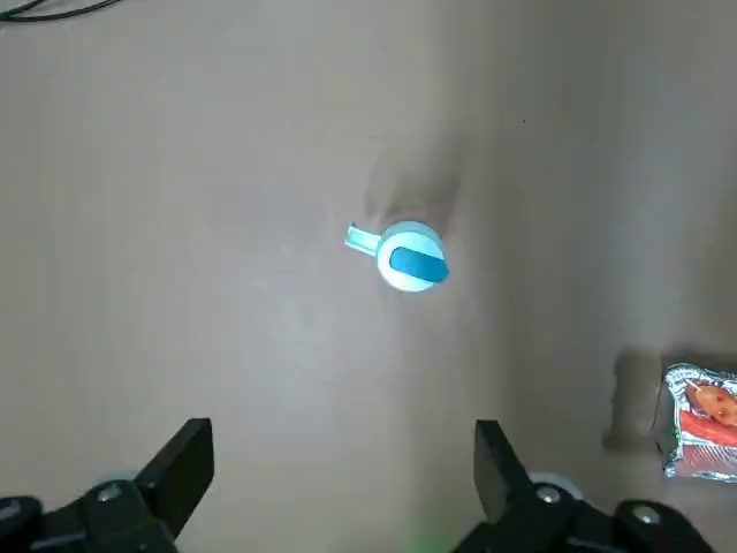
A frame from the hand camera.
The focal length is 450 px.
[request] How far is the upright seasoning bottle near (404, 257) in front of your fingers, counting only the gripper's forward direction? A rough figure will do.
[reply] about 25 centimetres
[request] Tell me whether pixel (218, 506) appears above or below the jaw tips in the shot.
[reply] below
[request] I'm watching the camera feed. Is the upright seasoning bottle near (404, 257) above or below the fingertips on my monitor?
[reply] above
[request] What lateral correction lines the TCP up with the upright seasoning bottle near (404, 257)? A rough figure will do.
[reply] right: 3 centimetres
